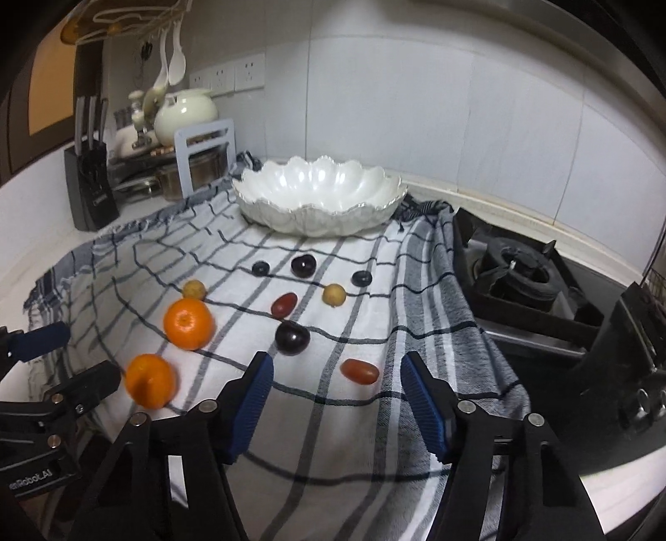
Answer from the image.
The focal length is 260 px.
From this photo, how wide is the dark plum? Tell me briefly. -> It's about 1.1 in across.
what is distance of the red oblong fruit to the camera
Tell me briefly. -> The camera is 7.6 in from the red oblong fruit.
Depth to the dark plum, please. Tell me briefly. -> Its depth is about 8.0 in.
